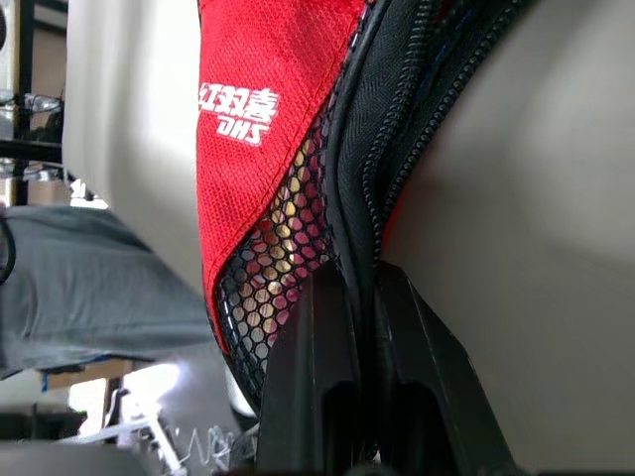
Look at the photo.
(1) How far into the scene is the spot at (243, 378), counting from the camera? A rough figure will do.
Solution: Its depth is about 109 mm.
(2) I want to know how far the spot at (283, 392) is from the camera. A rough figure will do.
Solution: Around 61 mm.
(3) How far is the spot at (352, 100) from where the picture was taken? A rough figure will do.
Solution: Depth: 86 mm.
(4) Length of the straight line joining the spot at (283, 392) and the spot at (243, 378)? A rough figure will do.
Solution: I'd say 53 mm.
(5) Let me know the depth of the spot at (395, 117). A rough figure will do.
Solution: Approximately 85 mm.
(6) How far is the spot at (352, 100) located from the spot at (394, 57)? A rough figure will do.
Solution: About 12 mm apart.
(7) Which sits in front relative to the camera, the spot at (394, 57) or the spot at (277, 136)?
Solution: The spot at (394, 57) is closer.
(8) How far is the spot at (377, 198) from where the picture was taken? A rough figure will do.
Solution: The spot at (377, 198) sits about 90 mm away.
